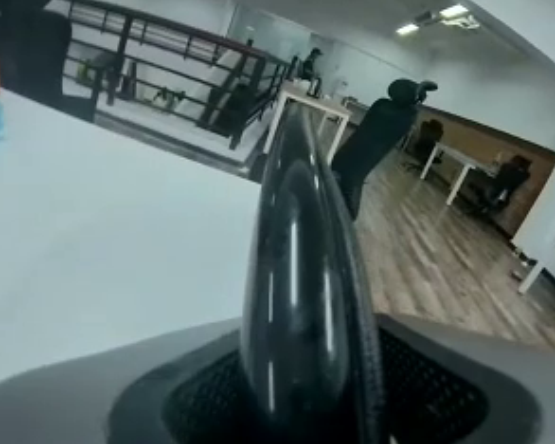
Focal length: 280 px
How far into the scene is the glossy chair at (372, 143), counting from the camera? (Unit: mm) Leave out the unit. 1318
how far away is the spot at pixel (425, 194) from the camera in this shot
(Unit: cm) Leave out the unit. 398.9
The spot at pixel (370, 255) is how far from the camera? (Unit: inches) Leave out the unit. 78.5
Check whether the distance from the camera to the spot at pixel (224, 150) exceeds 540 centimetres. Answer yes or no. No
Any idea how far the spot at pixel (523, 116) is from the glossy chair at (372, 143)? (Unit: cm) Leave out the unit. 389.1
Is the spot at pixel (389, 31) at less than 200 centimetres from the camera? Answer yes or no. No
